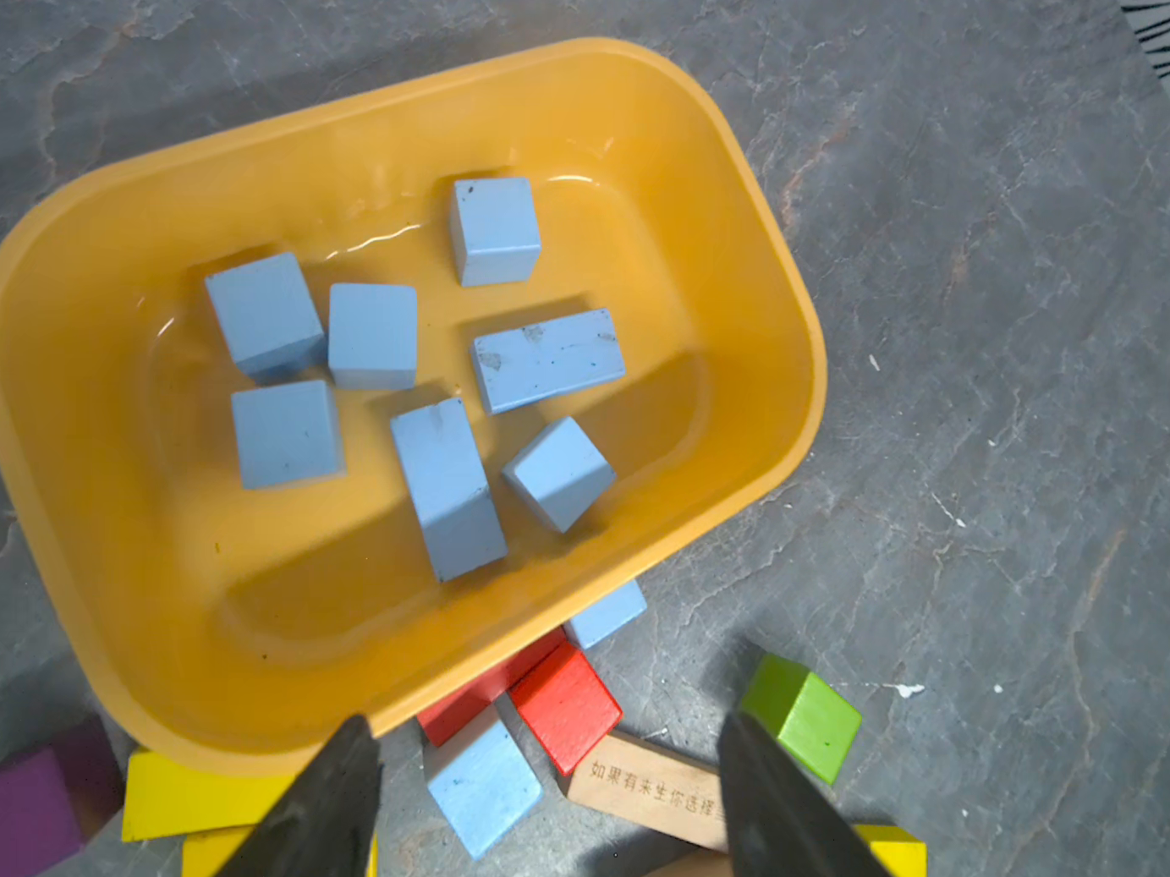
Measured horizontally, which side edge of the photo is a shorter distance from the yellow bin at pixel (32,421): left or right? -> left
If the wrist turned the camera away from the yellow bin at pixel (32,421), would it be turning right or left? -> right
